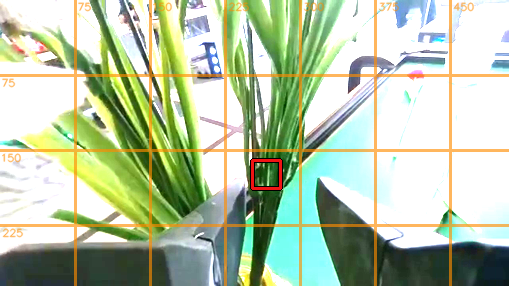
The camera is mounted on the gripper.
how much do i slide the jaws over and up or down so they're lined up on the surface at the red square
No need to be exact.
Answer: 0.01 m left, 0.01 m up
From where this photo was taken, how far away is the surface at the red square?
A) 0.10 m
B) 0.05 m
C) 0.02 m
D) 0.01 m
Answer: A)
